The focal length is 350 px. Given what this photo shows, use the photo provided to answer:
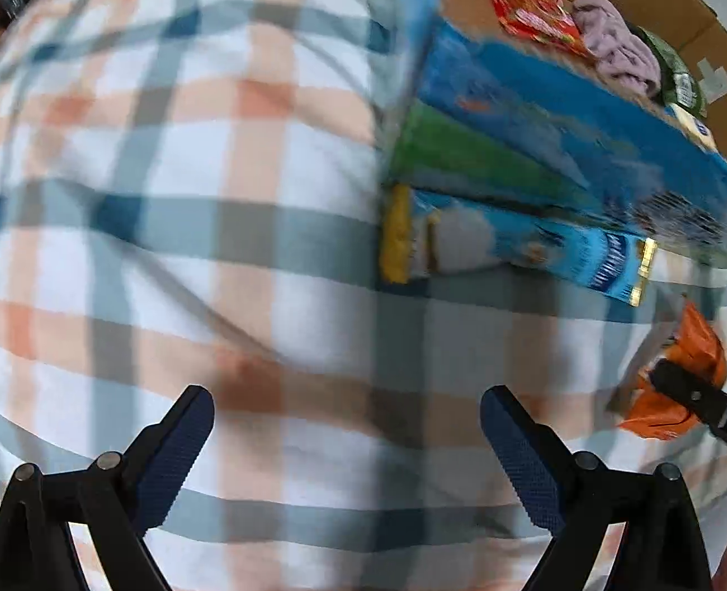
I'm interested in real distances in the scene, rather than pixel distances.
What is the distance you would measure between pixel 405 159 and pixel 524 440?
0.10 metres

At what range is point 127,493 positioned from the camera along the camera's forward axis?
0.177 feet

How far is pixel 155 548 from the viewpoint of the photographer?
12.6 centimetres

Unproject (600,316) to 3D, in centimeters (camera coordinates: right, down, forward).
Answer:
(14.1, 1.3, 16.9)

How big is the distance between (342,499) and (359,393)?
0.177 ft

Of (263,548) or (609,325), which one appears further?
(609,325)

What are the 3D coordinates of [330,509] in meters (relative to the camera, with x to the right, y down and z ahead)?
(-0.014, 0.103, 0.142)

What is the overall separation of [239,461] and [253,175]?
0.441 ft

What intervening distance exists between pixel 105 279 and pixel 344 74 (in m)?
0.16

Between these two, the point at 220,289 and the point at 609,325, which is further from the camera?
the point at 609,325

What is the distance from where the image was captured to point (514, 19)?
15.0 centimetres

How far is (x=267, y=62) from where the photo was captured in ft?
0.51

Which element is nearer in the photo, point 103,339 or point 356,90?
point 103,339

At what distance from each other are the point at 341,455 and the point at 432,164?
13.0cm

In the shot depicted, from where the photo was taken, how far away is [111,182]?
14.0 centimetres

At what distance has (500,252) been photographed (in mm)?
151

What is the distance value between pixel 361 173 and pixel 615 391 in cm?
20.2

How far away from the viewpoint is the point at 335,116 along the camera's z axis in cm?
15.5

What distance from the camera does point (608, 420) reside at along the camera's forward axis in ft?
0.56

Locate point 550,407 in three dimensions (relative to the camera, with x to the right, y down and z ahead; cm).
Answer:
(10.5, 6.2, 16.4)

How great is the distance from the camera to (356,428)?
148 mm
